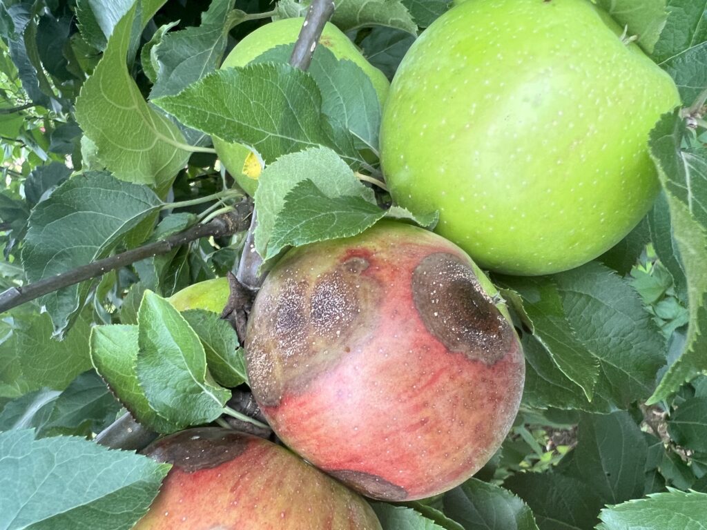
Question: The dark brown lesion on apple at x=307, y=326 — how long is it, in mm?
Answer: About 45mm.

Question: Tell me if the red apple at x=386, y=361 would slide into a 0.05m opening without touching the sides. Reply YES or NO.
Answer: NO.

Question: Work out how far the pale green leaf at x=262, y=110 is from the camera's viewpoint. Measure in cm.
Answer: About 24.9cm.

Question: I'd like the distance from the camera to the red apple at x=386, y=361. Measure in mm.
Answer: About 221mm.

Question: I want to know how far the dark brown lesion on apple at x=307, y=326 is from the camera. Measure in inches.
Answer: About 9.0in.

